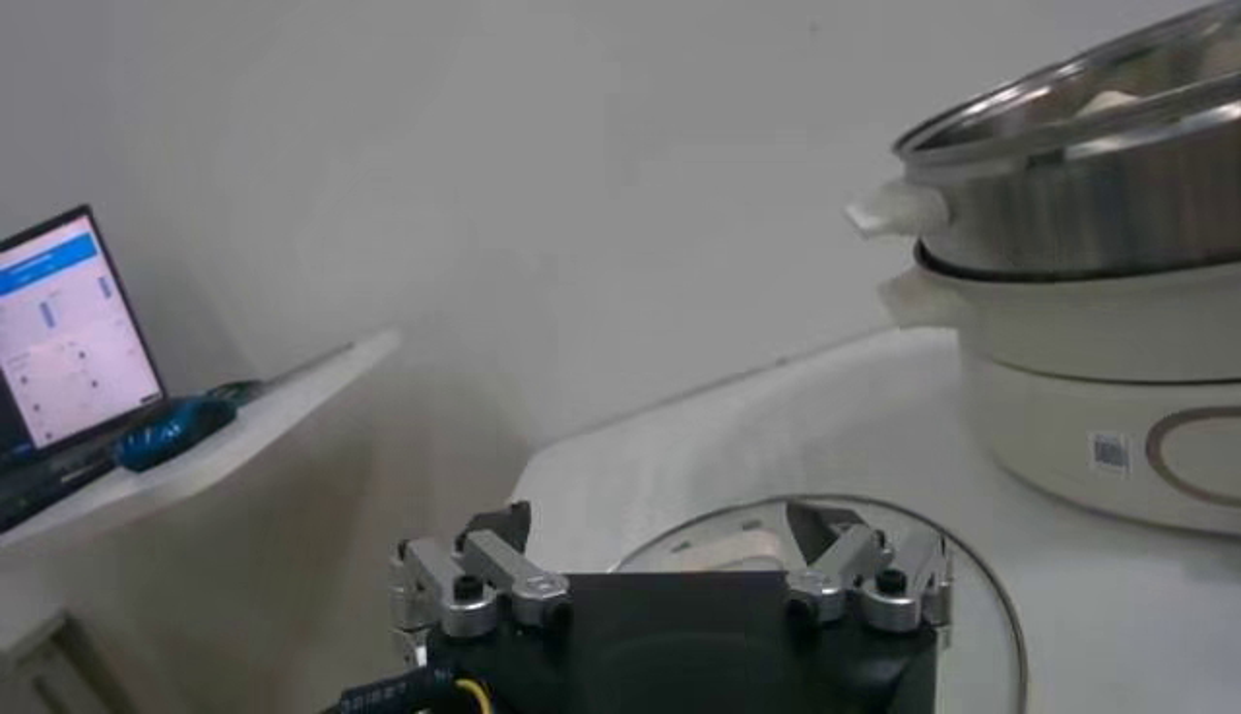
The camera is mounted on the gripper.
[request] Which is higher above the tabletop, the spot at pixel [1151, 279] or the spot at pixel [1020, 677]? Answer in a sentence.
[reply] The one that's higher is the spot at pixel [1151, 279].
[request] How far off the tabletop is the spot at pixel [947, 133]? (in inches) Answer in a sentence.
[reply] The spot at pixel [947, 133] is 8.0 inches above the tabletop.
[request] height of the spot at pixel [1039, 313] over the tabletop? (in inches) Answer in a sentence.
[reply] Relative to the tabletop, the height of the spot at pixel [1039, 313] is 5.0 inches.
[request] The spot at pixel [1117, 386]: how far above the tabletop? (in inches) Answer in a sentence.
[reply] Relative to the tabletop, the height of the spot at pixel [1117, 386] is 3.5 inches.
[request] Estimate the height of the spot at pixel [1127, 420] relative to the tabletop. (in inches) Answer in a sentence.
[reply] Relative to the tabletop, the height of the spot at pixel [1127, 420] is 2.8 inches.
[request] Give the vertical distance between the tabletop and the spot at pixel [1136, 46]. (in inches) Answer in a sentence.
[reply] Relative to the tabletop, the height of the spot at pixel [1136, 46] is 8.3 inches.
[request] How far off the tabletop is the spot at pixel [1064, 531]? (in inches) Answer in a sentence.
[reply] Measured up from the tabletop, the spot at pixel [1064, 531] is at 0.0 inches.
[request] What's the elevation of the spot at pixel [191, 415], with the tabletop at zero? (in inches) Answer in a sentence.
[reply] The spot at pixel [191, 415] is 8.9 inches above the tabletop.
